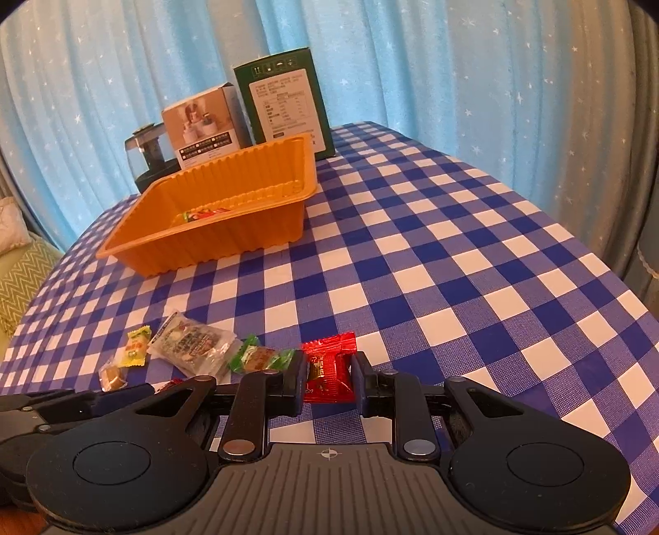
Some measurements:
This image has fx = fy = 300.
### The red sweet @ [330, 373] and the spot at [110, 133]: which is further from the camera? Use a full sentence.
Of the red sweet @ [330, 373] and the spot at [110, 133], the one sitting further away is the spot at [110, 133].

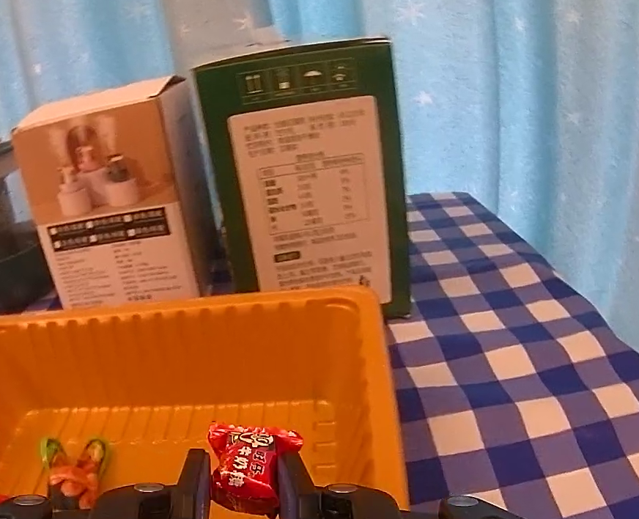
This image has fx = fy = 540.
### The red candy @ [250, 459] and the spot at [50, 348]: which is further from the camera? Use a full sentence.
Of the red candy @ [250, 459] and the spot at [50, 348], the one sitting further away is the spot at [50, 348].

